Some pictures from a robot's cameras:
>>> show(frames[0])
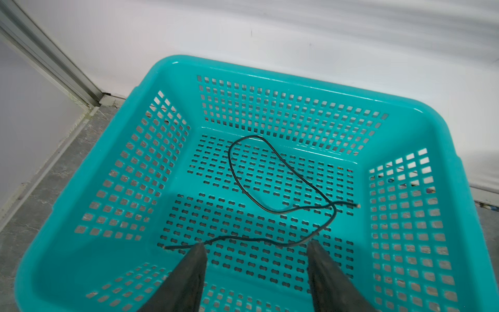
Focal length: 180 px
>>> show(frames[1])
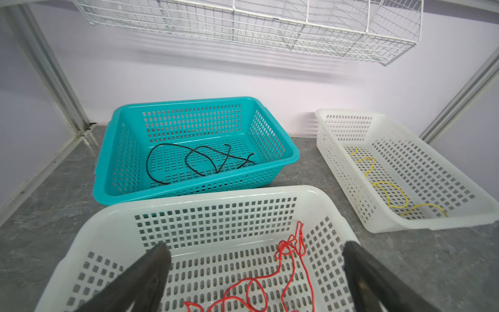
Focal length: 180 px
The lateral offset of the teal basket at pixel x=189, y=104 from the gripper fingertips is 6.2 in to the left.
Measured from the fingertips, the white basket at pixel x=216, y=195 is 7.1 in away.
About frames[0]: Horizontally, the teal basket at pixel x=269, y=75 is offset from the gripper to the right.
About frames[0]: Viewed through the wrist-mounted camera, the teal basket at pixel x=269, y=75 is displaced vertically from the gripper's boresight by 2.8 in up.
